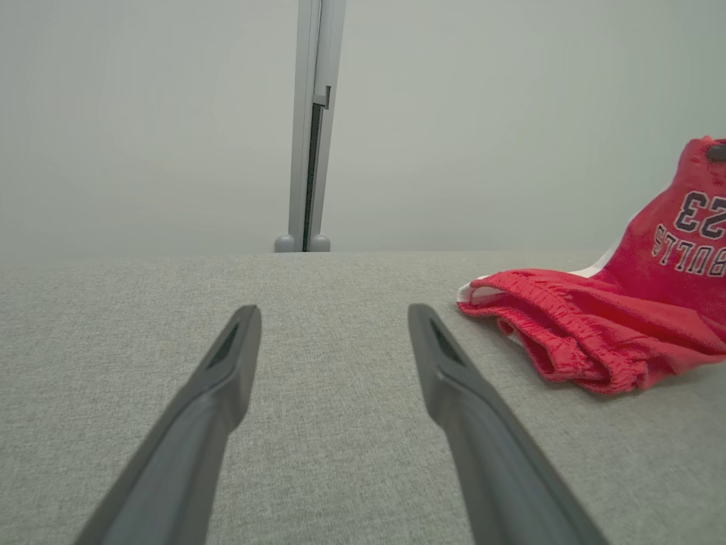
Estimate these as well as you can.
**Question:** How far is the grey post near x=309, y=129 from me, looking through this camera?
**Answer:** From the lens, the grey post near x=309, y=129 is about 25.0 in away.

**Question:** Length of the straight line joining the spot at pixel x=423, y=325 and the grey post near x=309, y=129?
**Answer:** The spot at pixel x=423, y=325 and the grey post near x=309, y=129 are 24.0 in apart.

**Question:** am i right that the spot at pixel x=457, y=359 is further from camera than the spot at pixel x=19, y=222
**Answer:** no

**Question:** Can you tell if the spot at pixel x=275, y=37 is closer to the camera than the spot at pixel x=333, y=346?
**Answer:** no

